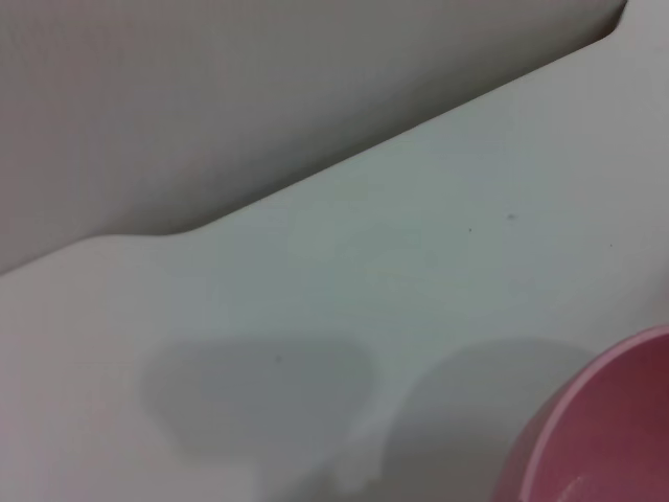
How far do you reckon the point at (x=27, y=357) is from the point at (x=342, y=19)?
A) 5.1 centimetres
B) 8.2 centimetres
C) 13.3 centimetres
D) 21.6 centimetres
D)
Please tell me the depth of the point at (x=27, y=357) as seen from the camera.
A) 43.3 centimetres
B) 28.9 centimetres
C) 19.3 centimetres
B)
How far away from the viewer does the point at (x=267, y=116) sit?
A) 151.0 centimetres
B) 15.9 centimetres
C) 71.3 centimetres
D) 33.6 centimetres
D)
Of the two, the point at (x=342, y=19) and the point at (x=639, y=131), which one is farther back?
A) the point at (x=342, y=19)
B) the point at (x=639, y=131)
B)
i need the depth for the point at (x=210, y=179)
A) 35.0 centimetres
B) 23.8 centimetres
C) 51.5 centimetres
A)
